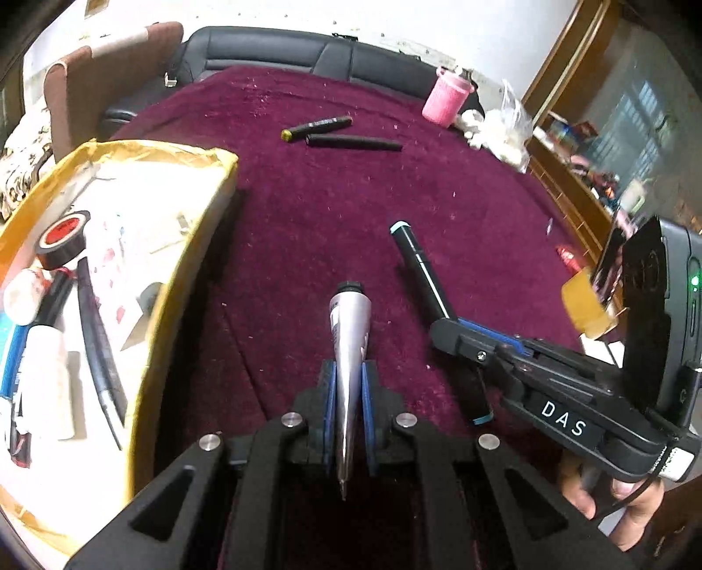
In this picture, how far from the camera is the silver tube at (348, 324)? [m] 0.124 meters
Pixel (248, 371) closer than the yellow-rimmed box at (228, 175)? yes
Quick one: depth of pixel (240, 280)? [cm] 16.8 centimeters
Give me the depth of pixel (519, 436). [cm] 16.3 centimeters
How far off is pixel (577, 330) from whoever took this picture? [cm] 26.8 centimeters
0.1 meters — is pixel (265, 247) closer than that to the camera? no
